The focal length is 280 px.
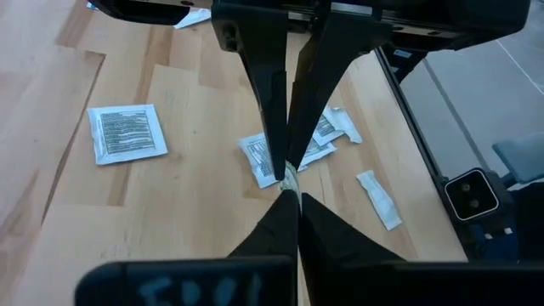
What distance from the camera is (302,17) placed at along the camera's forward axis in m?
0.13

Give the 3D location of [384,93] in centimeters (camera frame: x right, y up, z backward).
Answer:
(15.5, 8.7, -38.7)

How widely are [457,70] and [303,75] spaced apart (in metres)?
2.82

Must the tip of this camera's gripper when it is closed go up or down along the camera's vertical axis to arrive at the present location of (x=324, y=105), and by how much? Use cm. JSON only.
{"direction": "up", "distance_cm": 4.2}

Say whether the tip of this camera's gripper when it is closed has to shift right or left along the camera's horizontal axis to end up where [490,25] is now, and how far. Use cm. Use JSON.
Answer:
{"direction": "right", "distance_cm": 7.9}

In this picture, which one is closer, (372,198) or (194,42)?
(372,198)

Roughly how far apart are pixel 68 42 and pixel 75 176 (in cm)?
14.4

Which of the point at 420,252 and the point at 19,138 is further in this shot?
the point at 420,252

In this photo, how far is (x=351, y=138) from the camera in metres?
0.31

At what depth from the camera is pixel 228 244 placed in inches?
8.02

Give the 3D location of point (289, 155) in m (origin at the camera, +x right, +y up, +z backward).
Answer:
(0.007, 0.000, -0.131)

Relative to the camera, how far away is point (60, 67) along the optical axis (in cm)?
23.7

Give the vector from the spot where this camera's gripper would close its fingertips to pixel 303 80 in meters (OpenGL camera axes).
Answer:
(0.003, 0.055, -0.021)

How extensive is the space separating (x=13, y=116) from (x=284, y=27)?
0.22m

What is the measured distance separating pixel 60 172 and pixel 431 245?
322 millimetres

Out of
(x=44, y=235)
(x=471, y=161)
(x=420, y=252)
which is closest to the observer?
(x=44, y=235)

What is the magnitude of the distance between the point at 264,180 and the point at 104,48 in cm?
20.1

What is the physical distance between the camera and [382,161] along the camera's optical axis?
1.012ft

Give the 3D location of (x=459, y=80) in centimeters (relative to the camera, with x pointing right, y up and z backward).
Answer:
(152.8, 62.0, -225.4)

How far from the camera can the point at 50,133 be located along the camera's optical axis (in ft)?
0.67

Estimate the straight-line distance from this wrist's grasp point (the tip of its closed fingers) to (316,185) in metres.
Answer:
0.15

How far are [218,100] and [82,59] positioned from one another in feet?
0.41

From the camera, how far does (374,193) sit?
277 mm

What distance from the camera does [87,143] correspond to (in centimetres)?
20.9

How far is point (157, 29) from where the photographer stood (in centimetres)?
30.3

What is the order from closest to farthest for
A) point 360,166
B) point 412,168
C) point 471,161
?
point 360,166 → point 412,168 → point 471,161

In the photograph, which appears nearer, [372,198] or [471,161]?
[372,198]
